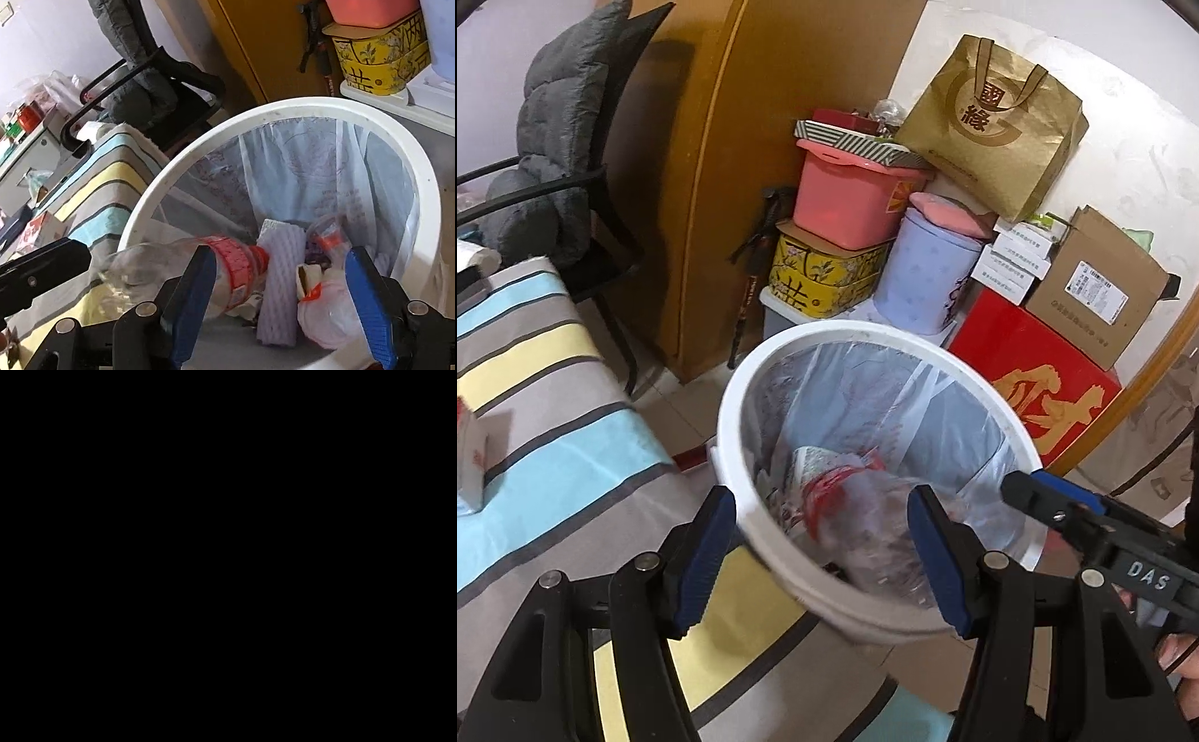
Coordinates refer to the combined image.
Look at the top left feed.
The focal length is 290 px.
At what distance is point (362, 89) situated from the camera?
661mm

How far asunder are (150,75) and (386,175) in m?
0.567

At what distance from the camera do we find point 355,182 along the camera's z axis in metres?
0.244

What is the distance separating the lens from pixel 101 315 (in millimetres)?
194

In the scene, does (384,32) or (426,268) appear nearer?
(426,268)

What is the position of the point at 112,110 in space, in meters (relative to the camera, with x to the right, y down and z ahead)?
(-0.269, -0.167, 0.611)

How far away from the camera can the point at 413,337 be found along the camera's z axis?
57 mm

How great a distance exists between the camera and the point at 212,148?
0.282 m

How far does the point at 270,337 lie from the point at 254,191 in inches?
6.25

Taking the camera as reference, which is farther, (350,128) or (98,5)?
(98,5)

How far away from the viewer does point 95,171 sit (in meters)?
0.402

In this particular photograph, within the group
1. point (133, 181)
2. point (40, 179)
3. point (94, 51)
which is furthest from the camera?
point (94, 51)

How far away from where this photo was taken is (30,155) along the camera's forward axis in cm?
84.9

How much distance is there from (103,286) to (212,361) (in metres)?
0.116

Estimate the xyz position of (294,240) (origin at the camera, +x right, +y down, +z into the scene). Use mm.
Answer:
(59, 49, 248)

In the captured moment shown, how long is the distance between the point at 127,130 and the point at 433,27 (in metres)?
0.645

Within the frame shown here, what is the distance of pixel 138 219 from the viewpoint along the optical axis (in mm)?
248
